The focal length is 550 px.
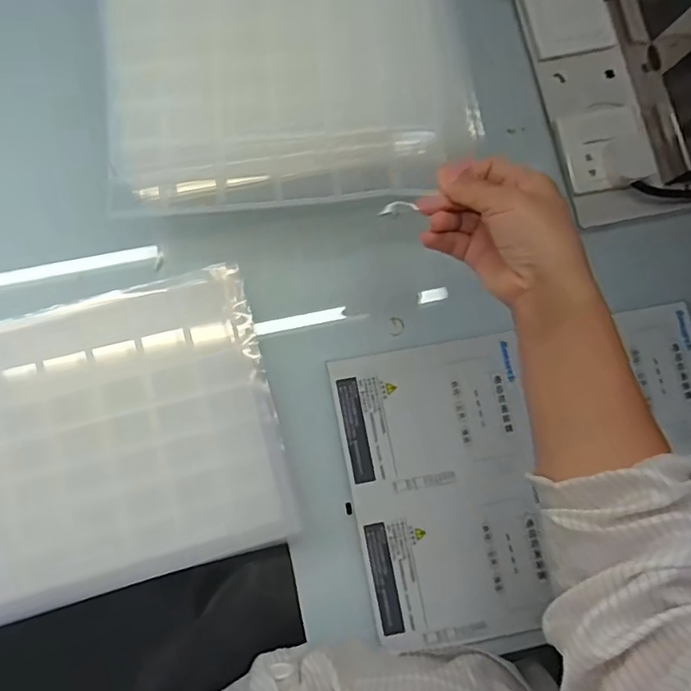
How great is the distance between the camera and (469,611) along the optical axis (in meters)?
0.53

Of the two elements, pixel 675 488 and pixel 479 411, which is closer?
pixel 675 488

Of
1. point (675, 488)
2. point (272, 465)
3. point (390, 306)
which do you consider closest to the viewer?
point (675, 488)

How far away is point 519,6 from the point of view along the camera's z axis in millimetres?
637

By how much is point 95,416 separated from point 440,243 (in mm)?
309

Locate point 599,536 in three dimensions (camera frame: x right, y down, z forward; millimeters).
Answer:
(141, 110, 345)

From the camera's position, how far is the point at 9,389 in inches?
16.77

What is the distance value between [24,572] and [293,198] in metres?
0.36

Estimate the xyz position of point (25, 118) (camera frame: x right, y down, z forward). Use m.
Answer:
(-0.301, -0.211, 0.472)

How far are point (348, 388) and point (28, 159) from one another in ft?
1.23

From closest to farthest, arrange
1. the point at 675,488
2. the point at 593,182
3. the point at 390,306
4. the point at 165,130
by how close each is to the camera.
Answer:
the point at 675,488
the point at 165,130
the point at 593,182
the point at 390,306

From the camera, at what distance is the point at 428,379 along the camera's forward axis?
21.51 inches

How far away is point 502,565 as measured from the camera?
21.13 inches

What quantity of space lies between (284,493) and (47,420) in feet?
0.69

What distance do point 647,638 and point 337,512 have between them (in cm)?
25.5

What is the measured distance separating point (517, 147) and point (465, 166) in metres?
0.23

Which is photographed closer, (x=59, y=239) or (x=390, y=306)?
(x=59, y=239)

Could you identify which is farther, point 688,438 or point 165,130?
point 688,438

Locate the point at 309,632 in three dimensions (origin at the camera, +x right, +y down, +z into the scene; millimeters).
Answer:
(-38, 261, 505)

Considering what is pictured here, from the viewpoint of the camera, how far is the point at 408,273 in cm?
69.8

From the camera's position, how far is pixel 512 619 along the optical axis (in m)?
0.53

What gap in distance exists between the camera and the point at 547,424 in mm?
381

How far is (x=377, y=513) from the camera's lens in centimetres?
51.7
